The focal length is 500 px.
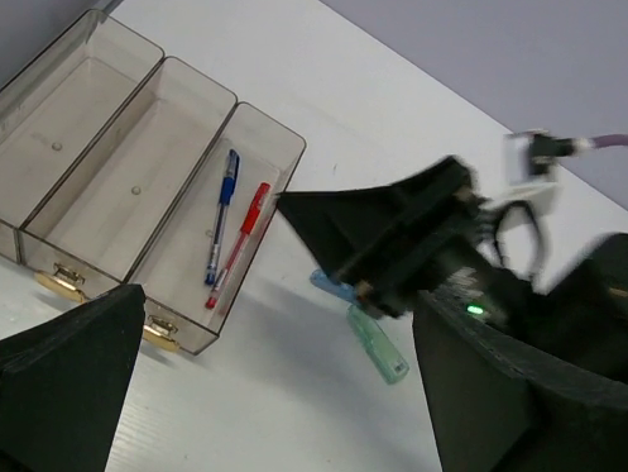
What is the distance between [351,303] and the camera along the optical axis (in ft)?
1.655

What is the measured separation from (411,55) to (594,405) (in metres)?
0.745

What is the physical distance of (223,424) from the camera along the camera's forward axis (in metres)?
0.399

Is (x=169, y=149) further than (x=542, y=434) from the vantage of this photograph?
Yes

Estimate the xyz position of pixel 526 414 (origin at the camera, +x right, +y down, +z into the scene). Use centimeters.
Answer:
(3.3, 2.7, 7.6)

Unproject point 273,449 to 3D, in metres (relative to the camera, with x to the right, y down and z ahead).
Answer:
(-0.034, 0.178, 0.408)

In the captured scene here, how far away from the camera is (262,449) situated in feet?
1.324

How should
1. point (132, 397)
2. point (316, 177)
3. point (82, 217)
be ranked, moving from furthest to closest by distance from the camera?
1. point (316, 177)
2. point (82, 217)
3. point (132, 397)

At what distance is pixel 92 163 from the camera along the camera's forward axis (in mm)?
427

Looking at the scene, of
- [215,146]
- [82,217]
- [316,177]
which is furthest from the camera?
[316,177]

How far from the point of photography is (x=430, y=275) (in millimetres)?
277

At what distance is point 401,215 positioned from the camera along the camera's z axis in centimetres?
27.9

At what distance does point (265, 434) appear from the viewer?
0.410 m

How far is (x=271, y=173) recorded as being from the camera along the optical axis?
53.0 cm

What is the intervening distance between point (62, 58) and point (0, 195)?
0.150 m

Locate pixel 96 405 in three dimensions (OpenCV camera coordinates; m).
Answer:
(-0.051, 0.040, 0.114)

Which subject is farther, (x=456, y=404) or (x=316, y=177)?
(x=316, y=177)

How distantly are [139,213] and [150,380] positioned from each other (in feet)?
0.488

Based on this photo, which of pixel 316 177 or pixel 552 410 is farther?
pixel 316 177

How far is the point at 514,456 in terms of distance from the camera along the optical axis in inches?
3.17

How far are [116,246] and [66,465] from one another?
0.346 metres

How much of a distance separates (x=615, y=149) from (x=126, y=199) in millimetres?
710

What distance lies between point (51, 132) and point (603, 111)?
713 millimetres
